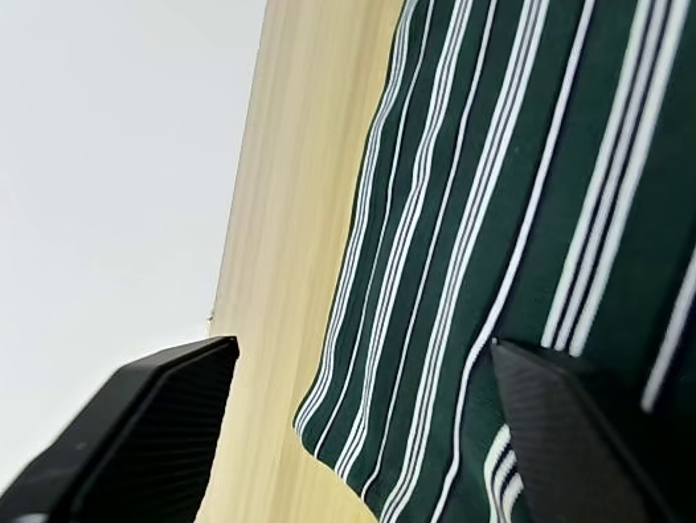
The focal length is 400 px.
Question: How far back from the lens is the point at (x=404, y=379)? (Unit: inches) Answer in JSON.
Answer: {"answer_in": 5.7}

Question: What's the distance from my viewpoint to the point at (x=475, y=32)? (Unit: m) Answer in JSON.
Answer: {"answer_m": 0.147}

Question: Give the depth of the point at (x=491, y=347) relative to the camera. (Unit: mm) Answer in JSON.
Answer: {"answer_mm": 100}

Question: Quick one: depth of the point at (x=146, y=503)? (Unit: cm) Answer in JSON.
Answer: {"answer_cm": 5.7}

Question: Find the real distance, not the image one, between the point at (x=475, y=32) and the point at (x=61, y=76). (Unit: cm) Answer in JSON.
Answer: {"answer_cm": 63.1}

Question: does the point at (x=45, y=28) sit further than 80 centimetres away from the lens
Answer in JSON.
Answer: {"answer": false}

